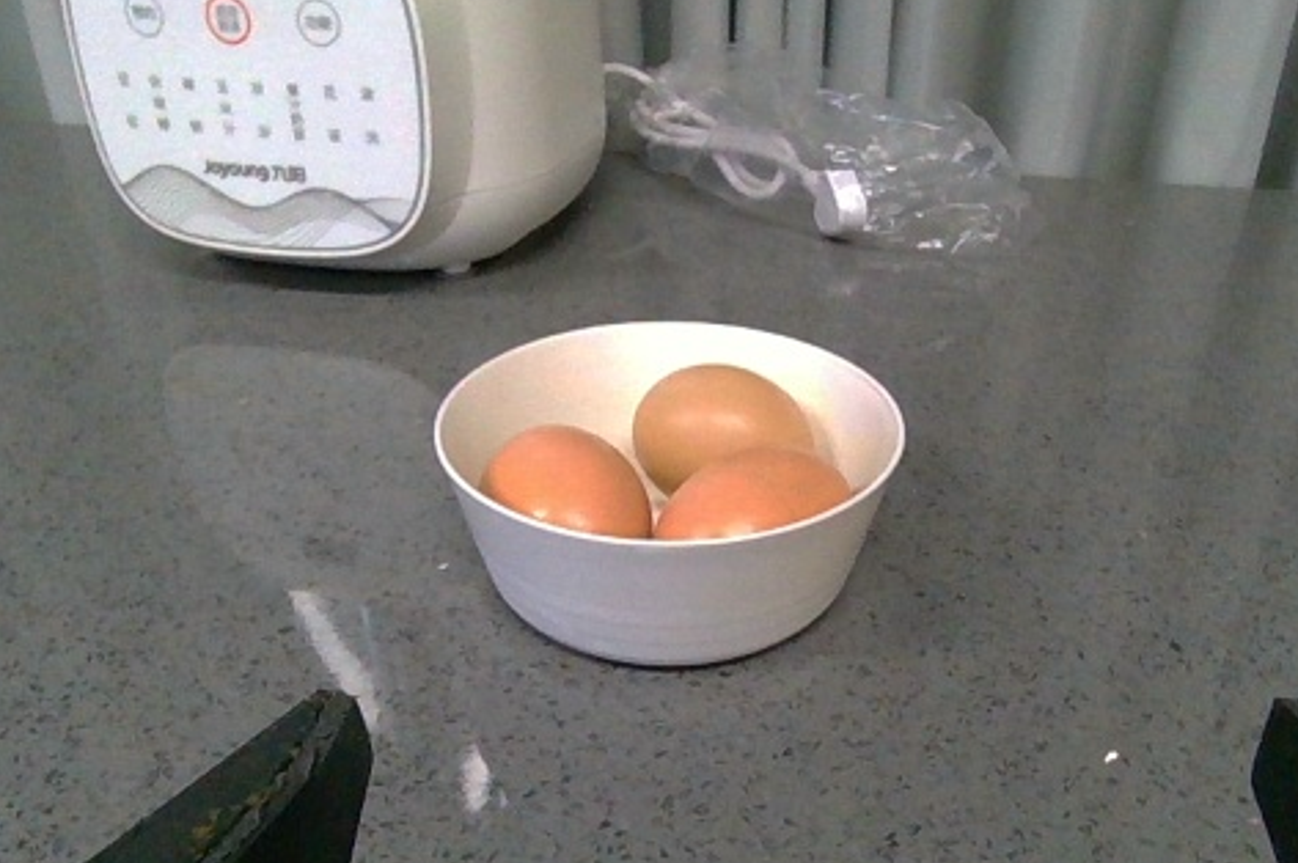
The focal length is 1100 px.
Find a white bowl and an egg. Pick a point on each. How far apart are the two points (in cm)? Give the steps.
White bowl: at (636, 603), depth ≈ 24.7 cm
Egg: at (570, 479), depth ≈ 26.7 cm
Difference across the image ≈ 3.3 cm
Depth difference = 26.7 - 24.7 = 2.0 cm
Distance = √(difference across the image² + depth difference²) = √(3.3² + 2.0²) = 3.9 cm
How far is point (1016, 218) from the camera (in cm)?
54.2
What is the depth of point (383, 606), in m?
0.289
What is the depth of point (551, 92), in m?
0.477
